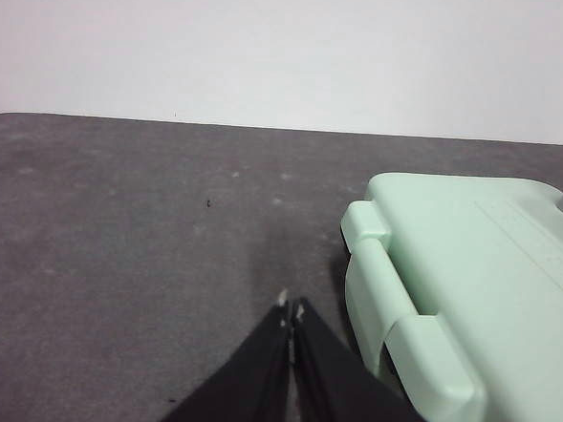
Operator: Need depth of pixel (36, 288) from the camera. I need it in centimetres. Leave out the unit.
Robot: 32.7
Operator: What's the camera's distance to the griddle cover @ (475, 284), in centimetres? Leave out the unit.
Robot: 22.7
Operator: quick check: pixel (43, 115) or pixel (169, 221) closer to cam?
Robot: pixel (169, 221)
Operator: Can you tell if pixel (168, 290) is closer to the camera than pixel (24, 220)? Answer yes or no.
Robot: yes
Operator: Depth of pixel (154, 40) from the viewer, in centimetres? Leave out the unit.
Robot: 63.0
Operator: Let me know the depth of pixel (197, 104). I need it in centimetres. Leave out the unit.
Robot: 68.5
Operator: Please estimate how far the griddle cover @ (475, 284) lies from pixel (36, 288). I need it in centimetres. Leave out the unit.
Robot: 30.0
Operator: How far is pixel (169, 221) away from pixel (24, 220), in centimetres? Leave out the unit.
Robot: 12.8
